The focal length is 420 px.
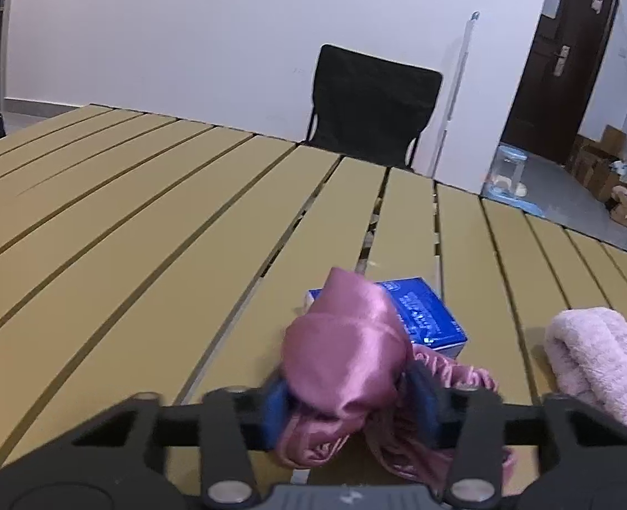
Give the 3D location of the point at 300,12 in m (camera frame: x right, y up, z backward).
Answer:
(-0.074, 0.986, -1.486)

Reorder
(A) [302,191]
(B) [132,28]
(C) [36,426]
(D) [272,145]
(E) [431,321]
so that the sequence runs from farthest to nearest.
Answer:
1. (B) [132,28]
2. (D) [272,145]
3. (A) [302,191]
4. (E) [431,321]
5. (C) [36,426]

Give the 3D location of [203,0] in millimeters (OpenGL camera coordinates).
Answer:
(-506, 1115, -1535)

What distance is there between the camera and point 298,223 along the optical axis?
346 mm

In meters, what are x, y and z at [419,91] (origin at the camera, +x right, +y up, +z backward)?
(0.297, 0.475, -1.107)

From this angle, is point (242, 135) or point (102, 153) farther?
point (242, 135)

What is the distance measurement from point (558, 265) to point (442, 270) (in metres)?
0.15

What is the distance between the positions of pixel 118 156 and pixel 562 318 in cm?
43.1

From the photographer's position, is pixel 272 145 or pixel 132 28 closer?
pixel 272 145

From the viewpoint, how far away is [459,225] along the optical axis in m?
0.40

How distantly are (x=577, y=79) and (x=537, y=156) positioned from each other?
2.970 ft

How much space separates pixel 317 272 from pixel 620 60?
433.0cm

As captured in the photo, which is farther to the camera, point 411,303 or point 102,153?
point 102,153

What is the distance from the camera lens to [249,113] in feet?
5.70

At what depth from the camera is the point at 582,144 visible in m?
3.28

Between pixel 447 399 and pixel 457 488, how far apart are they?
0.04m

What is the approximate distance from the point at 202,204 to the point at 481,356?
0.25 metres

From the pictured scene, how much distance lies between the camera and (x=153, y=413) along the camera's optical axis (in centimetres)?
8.5

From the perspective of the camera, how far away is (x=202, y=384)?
187 mm

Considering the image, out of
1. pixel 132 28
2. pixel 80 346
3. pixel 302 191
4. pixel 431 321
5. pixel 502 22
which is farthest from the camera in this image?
pixel 132 28

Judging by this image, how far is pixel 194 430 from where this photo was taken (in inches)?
3.48

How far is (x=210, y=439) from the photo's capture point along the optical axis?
7.7 centimetres

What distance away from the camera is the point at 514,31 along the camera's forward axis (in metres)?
1.31
